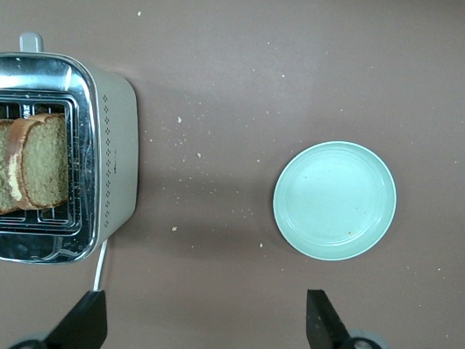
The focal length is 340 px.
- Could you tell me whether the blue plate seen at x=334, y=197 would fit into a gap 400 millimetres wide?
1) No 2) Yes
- 2)
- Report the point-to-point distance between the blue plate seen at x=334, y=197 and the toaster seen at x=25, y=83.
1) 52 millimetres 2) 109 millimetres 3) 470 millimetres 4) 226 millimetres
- 3)
